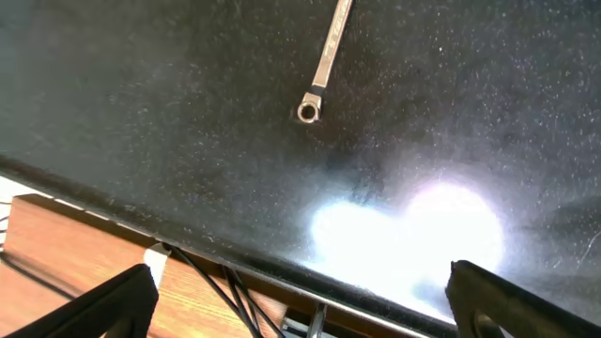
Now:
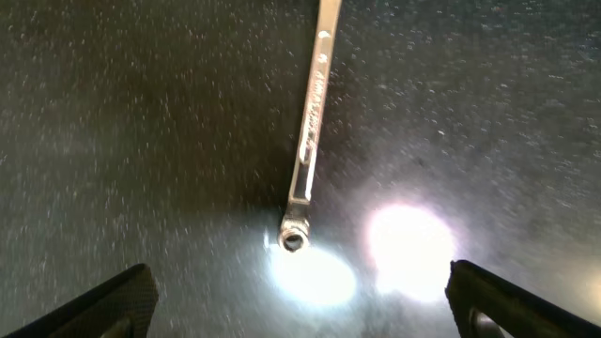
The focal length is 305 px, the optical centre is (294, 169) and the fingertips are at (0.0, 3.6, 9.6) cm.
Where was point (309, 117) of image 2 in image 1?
[335, 22]
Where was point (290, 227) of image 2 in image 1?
[307, 101]
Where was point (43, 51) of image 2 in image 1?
out of view
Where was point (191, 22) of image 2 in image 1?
out of view
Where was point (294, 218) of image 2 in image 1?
[312, 95]
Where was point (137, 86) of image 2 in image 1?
out of view
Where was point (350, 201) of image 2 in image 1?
[358, 95]
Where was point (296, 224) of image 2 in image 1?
[312, 100]
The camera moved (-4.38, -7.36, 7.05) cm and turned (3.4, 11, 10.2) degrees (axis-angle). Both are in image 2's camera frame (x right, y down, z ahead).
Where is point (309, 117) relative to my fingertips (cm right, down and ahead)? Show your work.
Match in image 1: (335, 22)
Lens distortion: small
With the camera's turn undone = (335, 22) rotated by (-3.4, -11, -10.2) degrees = (252, 44)
Parallax in y = 44 - 117 = -73 px
Pixels from centre = 44 - 169 = -125 px
Depth = (focal length * move down - pixels from centre * move ahead) / parallax = (305 * (-7.36) - (-125) * 7.05) / (-73) = (-2244.8 - (-881.25)) / (-73) = -1363.55 / (-73) = 18.7 cm
Right of the camera = (x - centre x) * depth / focal length = (309 - 294) * 18.7 / 305 = 0.9 cm
Down from the camera = (y - centre y) * depth / focal length = (117 - 169) * 18.7 / 305 = -3.2 cm
From the fingertips = (right, down, depth) - fingertips = (0.9, -3.2, 18.7) - (0.0, 3.6, 9.6) = (0.9, -6.8, 9.1) cm
Between the fingers? no
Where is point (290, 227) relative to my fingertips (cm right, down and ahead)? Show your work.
Match in image 1: (307, 101)
Lens distortion: small
With the camera's turn undone = (307, 101) rotated by (-3.4, -11, -10.2) degrees = (238, 123)
Parallax in y = 123 - 227 = -104 px
Pixels from centre = 123 - 169 = -46 px
Depth = (focal length * move down - pixels from centre * move ahead) / parallax = (305 * (-7.36) - (-46) * 7.05) / (-104) = (-2244.8 - (-324.3)) / (-104) = -1920.5 / (-104) = 18.5 cm
Right of the camera = (x - centre x) * depth / focal length = (290 - 294) * 18.5 / 305 = -0.2 cm
Down from the camera = (y - centre y) * depth / focal length = (227 - 169) * 18.5 / 305 = 3.5 cm
From the fingertips = (right, down, depth) - fingertips = (-0.2, 3.5, 18.5) - (0.0, 3.6, 9.6) = (-0.2, -0.1, 8.9) cm
Between the fingers? no
